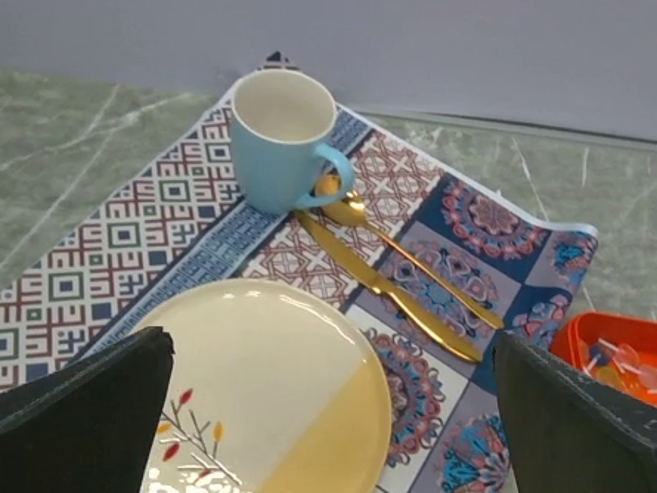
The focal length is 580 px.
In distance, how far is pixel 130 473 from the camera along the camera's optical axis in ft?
0.402

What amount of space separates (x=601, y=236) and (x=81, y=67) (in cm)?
54.2

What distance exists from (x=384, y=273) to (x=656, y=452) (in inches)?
17.26

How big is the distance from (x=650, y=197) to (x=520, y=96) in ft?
0.602

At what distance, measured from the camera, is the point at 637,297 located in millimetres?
546

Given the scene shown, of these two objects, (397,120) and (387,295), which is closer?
(387,295)

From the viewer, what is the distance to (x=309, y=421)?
0.418m

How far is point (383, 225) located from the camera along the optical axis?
1.771 feet

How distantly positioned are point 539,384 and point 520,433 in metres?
0.017

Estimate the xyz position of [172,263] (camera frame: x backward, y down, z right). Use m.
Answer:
(-0.479, 0.014, -0.128)

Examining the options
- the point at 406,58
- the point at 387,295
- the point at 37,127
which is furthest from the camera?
the point at 406,58

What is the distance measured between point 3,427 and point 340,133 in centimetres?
53.4

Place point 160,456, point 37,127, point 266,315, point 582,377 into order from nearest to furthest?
1. point 582,377
2. point 160,456
3. point 266,315
4. point 37,127

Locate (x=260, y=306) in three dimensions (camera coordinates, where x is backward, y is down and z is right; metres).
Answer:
(-0.462, 0.048, -0.054)

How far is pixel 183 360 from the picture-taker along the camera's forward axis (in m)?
0.428

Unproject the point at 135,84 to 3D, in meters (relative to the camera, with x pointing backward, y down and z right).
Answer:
(-0.586, -0.159, -0.190)

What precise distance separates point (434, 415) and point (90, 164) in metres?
0.365

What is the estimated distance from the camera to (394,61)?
58.9 cm

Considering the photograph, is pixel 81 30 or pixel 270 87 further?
pixel 81 30

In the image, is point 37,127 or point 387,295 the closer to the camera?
point 387,295

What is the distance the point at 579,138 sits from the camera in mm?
668

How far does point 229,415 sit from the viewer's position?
41.1 centimetres

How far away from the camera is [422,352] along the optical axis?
47.2 cm
